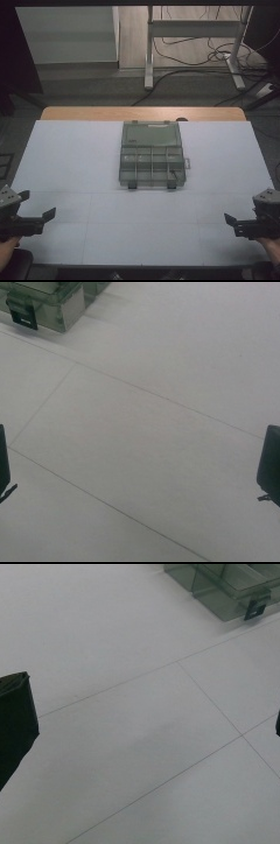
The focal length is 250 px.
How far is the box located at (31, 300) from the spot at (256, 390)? About 20.3 cm.
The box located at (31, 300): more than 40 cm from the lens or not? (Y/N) N.
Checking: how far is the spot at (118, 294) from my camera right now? About 27.0 cm.
